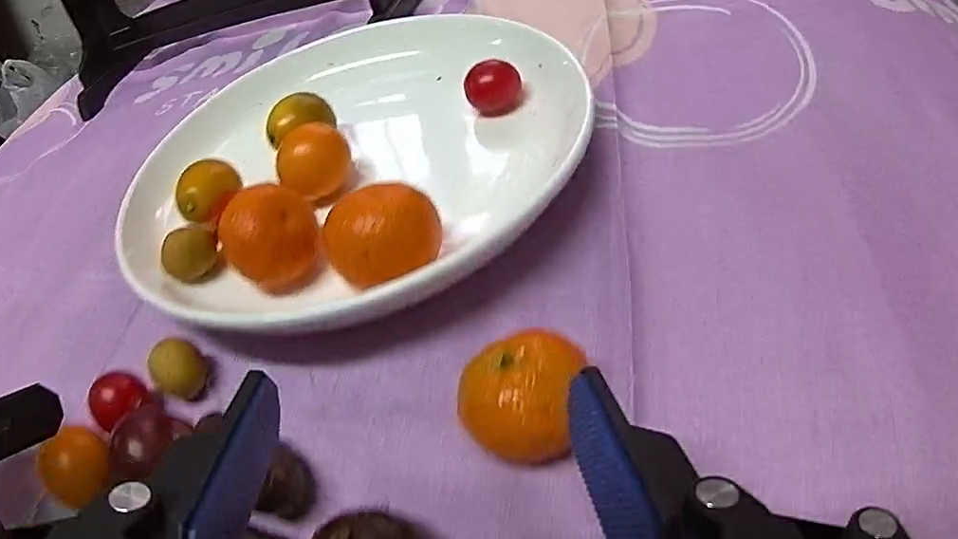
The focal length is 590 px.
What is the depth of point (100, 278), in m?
0.303
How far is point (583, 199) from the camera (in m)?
0.244
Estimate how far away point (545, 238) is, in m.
0.238
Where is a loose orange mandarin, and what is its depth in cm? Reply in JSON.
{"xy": [519, 392], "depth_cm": 16.3}
